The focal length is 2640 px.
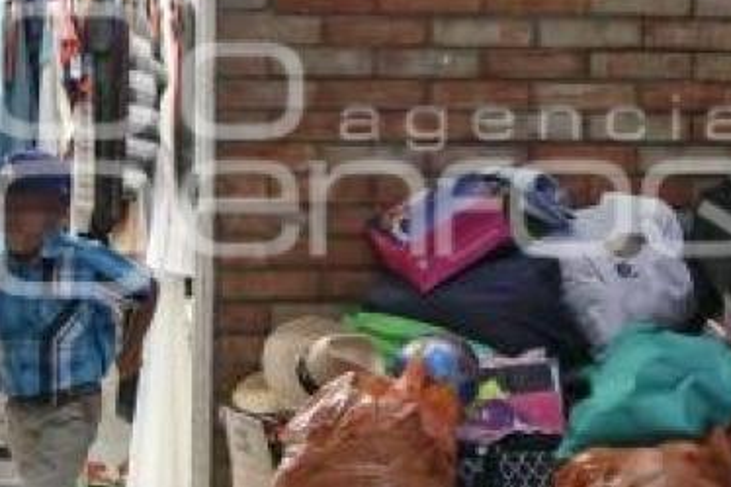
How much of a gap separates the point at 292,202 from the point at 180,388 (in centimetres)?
156

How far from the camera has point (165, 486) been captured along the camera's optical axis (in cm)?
932

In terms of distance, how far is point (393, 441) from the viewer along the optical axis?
7.07 meters

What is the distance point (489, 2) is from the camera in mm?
7976

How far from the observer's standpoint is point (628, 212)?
25.6 ft

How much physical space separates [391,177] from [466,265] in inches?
18.0

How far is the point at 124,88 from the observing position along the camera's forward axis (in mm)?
8916

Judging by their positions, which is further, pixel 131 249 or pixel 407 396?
pixel 131 249

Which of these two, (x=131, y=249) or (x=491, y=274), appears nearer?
(x=491, y=274)

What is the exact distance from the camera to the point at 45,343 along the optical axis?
24.3 ft

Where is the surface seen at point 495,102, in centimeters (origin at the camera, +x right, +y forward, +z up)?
(39, 801, 43)

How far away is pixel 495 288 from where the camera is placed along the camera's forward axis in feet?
25.0

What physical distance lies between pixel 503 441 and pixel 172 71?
2.26 metres

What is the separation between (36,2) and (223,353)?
1.67m

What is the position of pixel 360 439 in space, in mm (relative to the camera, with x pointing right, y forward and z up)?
(-13, 7067, -520)

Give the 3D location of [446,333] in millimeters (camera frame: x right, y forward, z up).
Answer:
(233, 7607, -258)

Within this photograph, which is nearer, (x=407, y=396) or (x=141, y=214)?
(x=407, y=396)

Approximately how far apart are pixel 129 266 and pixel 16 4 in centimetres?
179

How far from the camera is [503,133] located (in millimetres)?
8021

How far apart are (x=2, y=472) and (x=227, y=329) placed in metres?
1.97

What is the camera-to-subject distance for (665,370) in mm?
7261
